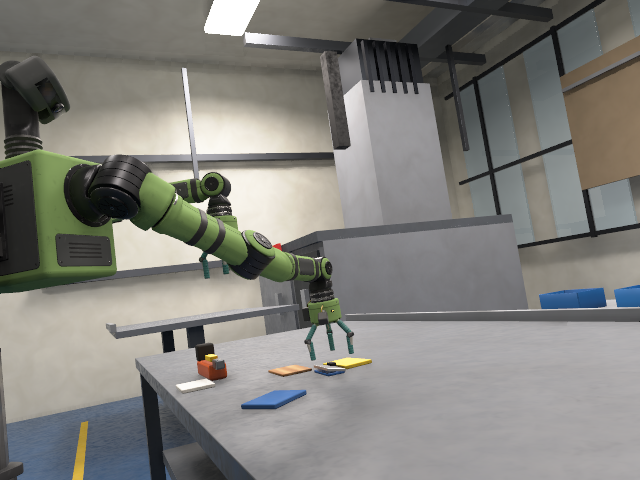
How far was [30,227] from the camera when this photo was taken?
0.848 m

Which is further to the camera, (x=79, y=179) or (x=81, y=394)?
(x=81, y=394)

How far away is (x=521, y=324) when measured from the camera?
69.60 inches

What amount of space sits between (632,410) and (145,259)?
6.905 m

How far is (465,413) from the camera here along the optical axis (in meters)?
0.783

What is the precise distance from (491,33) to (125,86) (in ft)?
19.057

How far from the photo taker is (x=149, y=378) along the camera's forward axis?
192.0 centimetres

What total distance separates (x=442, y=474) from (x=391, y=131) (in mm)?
5636

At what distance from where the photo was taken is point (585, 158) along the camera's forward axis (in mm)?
6607

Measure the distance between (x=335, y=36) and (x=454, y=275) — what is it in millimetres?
4296

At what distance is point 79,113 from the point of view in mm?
6889

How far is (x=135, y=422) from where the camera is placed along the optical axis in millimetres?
5080

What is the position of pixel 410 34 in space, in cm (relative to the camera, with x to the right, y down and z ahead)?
(122.4, -277.8, 670.6)

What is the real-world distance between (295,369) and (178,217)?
66.7 cm

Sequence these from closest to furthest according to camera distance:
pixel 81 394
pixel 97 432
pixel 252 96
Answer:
pixel 97 432 → pixel 81 394 → pixel 252 96

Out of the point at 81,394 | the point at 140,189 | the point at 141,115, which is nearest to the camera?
the point at 140,189

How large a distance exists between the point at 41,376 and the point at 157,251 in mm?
2121

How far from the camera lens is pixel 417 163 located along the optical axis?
6016 mm

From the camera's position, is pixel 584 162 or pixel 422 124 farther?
pixel 584 162

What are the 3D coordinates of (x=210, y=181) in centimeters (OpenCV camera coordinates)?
(-27.1, -14.5, 122.7)

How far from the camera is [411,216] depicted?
5.866m

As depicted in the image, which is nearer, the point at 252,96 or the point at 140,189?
the point at 140,189

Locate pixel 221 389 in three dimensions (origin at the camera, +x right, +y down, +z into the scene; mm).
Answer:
(-261, 396, 1312)
